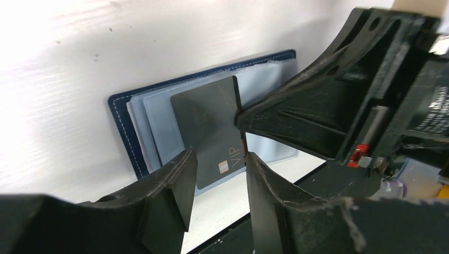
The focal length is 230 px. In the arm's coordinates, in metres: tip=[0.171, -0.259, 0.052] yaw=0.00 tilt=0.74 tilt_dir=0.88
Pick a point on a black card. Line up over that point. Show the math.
Black card: pixel (205, 105)
Where the gripper would land: (196, 136)
Gap right in the picture ≈ 0.008 m
Gap up in the picture ≈ 0.024 m
Picture right, in the arm's axes = (cos(yaw), sin(yaw)) = (cos(0.00), sin(0.00)) = (1.000, 0.000)
Picture up, in the arm's axes = (-sin(yaw), cos(yaw)) = (0.000, 1.000)
Move = gap right * picture right + gap up * picture up = 0.008 * (1.000, 0.000) + 0.024 * (0.000, 1.000) = (0.008, 0.024) m
Target = tip + move = (0.171, -0.259) + (0.008, 0.024) = (0.179, -0.235) m
Distance to move = sqrt(0.008^2 + 0.024^2) = 0.025 m
Lined up already (within 0.02 m)? 0.025 >= 0.02, so no
